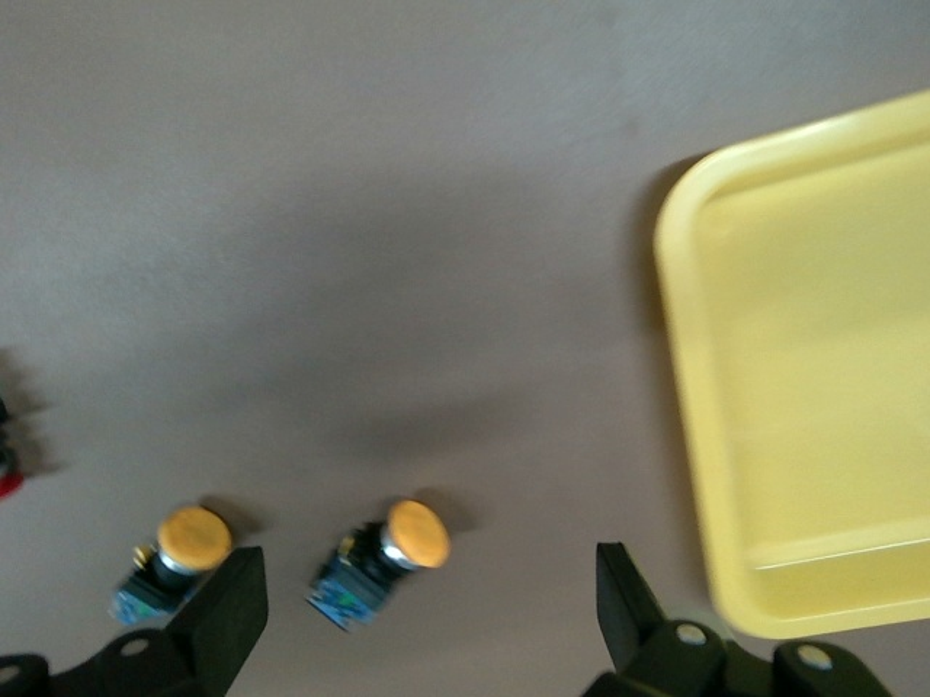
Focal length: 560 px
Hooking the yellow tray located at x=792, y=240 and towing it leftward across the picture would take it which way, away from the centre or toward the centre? Toward the centre.
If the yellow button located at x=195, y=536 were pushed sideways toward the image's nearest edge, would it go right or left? Left.
